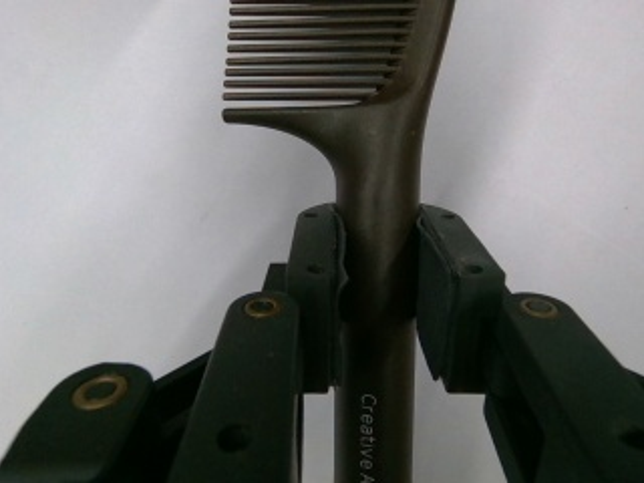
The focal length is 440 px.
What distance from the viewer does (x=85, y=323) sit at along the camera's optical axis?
15.5cm

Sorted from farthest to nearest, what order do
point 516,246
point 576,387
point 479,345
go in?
point 516,246, point 479,345, point 576,387

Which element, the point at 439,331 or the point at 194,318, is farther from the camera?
the point at 194,318

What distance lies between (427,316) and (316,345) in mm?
25

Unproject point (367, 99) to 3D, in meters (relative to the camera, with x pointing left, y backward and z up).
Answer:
(-0.009, -0.086, 0.028)

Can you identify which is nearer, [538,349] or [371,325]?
[538,349]

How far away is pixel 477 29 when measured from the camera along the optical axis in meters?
0.153

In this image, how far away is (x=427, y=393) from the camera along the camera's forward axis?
143 millimetres

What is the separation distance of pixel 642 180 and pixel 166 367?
0.576ft

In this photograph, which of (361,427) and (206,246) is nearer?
(361,427)

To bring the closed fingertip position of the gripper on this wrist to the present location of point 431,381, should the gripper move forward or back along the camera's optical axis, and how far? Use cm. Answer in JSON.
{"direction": "forward", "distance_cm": 3.1}

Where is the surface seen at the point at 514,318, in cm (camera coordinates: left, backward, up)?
(-3.1, -6.8, -1.2)

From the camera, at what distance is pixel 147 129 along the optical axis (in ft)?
0.525

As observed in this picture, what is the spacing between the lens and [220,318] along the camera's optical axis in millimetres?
151

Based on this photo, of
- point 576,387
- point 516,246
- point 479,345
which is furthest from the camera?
point 516,246

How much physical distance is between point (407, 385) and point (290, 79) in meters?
0.069

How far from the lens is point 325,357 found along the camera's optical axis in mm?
79

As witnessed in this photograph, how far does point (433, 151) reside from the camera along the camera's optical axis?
150 mm

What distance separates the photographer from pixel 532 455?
64 mm

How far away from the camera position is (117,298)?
155 millimetres

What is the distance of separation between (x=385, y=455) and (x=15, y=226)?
15.0 cm

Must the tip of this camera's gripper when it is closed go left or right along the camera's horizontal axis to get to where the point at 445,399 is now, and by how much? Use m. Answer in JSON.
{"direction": "right", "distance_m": 0.025}

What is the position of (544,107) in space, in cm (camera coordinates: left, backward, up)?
(-7.8, -14.8, 4.7)

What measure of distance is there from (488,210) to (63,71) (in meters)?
0.161

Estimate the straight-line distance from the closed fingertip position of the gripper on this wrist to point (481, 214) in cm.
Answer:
5.4

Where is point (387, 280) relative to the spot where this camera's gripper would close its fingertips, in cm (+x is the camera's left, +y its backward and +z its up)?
(0.2, 1.9, -0.1)

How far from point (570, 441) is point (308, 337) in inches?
1.70
